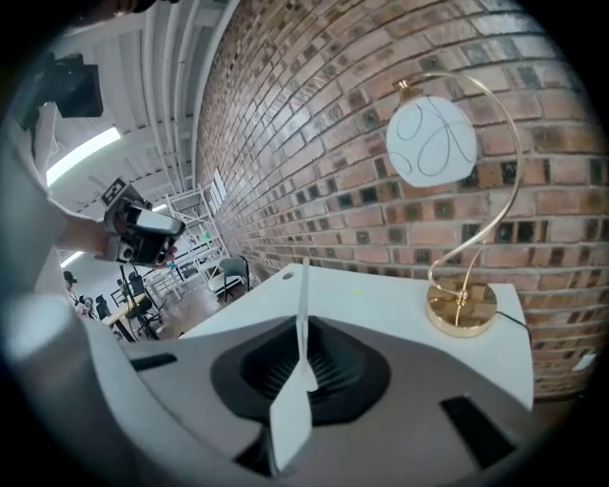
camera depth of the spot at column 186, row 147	201.6 centimetres
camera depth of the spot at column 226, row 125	72.3 centimetres
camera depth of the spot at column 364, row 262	46.9 centimetres
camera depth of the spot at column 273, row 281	61.1 centimetres
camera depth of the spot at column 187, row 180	278.7 centimetres
